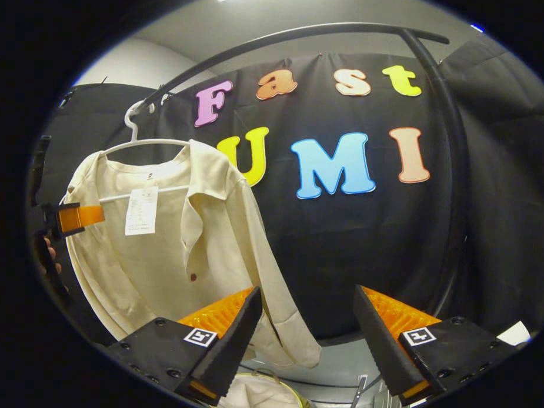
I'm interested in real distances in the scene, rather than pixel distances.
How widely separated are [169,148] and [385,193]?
1.354 metres

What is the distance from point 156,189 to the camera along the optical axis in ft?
0.921

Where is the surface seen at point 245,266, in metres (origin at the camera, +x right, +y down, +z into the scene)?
(-0.053, 0.131, 0.335)

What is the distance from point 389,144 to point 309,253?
734 millimetres

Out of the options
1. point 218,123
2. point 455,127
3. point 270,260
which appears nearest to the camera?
point 270,260

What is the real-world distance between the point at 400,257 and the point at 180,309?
101.0 cm

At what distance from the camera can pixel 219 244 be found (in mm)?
305

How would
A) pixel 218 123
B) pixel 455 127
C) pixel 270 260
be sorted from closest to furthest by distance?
1. pixel 270 260
2. pixel 455 127
3. pixel 218 123

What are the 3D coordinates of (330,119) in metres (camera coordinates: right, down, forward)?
(0.270, -0.482, 0.815)

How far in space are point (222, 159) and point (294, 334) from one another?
1.495 feet

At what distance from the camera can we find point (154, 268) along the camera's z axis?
0.292 m

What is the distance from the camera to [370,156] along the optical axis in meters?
0.784

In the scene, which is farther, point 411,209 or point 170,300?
point 411,209

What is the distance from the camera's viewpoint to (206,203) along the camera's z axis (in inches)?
11.43

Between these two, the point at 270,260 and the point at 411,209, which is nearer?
the point at 270,260

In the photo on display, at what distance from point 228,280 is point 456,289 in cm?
116.9

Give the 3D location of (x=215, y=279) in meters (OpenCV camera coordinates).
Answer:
(-0.108, 0.152, 0.308)

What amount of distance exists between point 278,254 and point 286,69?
1198mm

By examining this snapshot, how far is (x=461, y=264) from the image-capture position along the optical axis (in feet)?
1.832

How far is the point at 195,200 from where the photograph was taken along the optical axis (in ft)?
0.902

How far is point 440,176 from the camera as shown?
2.161ft

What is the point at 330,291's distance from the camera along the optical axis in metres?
0.894

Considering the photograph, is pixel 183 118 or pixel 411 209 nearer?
pixel 411 209
